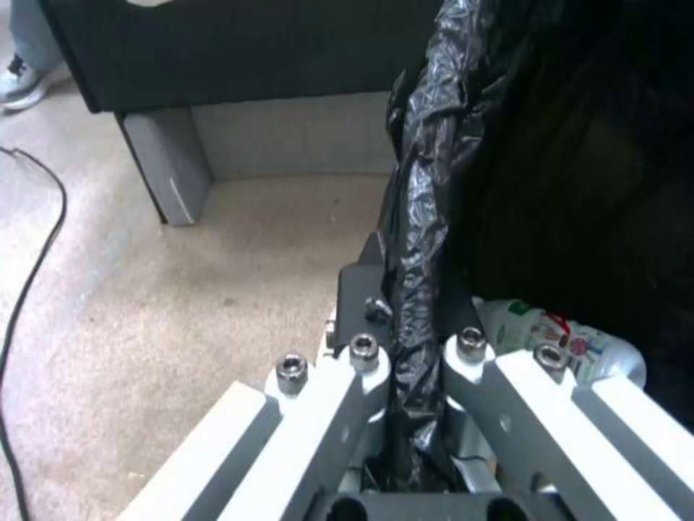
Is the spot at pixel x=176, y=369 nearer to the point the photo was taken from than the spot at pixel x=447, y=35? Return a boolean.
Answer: false
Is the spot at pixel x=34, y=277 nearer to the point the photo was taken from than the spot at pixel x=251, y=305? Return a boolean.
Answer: false
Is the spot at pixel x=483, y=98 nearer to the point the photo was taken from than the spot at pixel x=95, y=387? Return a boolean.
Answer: true
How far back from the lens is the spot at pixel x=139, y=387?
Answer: Somewhere near 48.4 centimetres.
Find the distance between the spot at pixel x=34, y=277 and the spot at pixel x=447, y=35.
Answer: roughly 79.3 centimetres
